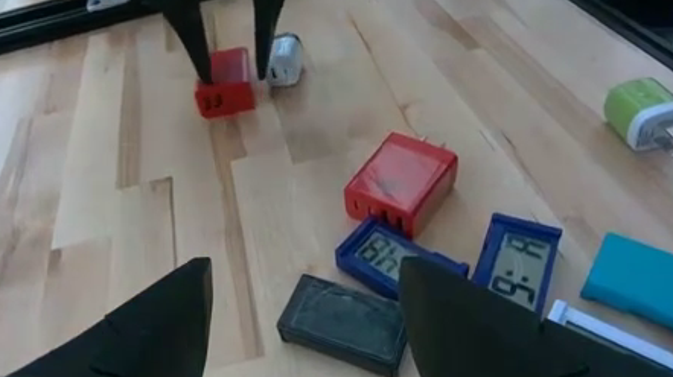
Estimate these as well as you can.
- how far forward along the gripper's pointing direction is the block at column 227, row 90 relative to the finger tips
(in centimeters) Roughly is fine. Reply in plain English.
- Along where the gripper points, the separation between its tips and the block at column 227, row 90 is 30 centimeters.
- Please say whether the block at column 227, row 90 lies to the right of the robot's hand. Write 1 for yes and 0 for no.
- 0
